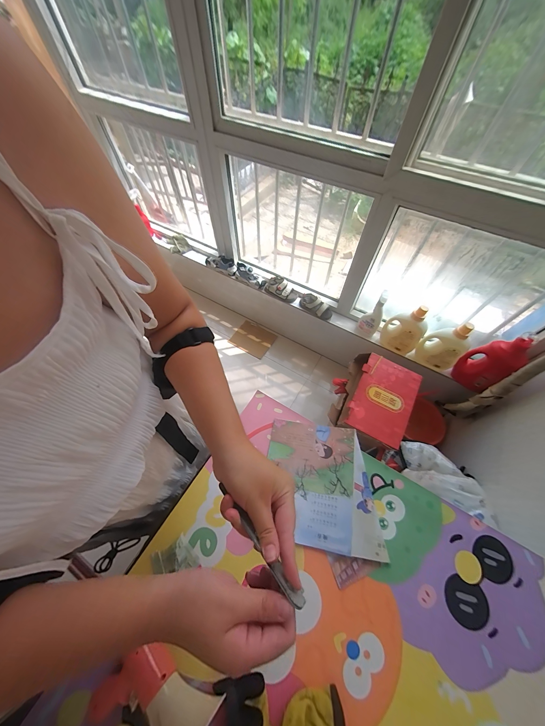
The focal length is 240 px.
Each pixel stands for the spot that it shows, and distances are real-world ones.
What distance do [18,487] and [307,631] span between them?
1.449ft

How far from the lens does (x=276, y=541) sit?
0.791 feet

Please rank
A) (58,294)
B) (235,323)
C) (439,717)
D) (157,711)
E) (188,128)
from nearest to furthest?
(58,294) → (157,711) → (439,717) → (188,128) → (235,323)

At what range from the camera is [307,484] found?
0.460 m

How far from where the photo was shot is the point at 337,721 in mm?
314

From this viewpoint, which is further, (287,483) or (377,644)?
(377,644)

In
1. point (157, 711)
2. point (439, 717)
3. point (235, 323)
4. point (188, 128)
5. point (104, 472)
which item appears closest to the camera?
point (104, 472)

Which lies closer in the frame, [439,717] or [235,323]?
[439,717]

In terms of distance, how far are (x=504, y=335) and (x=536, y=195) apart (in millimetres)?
621

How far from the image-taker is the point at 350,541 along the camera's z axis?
40.9 cm

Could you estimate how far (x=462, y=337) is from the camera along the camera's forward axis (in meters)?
1.030

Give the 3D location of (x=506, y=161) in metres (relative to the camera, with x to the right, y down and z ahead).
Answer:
(0.765, -0.661, 0.783)

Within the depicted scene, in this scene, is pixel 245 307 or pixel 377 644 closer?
pixel 377 644

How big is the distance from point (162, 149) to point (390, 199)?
144.8 centimetres

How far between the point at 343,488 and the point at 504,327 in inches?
47.74

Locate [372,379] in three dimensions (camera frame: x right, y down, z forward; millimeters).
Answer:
(449, 74, 1076)

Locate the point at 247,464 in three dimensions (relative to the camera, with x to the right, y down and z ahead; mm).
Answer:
(-27, 112, 265)

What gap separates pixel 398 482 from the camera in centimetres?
46.8

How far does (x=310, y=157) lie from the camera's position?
2.911 ft

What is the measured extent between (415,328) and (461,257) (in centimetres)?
31.8

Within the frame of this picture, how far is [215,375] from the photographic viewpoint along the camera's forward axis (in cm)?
31.8

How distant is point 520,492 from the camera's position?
0.843 m

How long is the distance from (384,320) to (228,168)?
3.455 feet
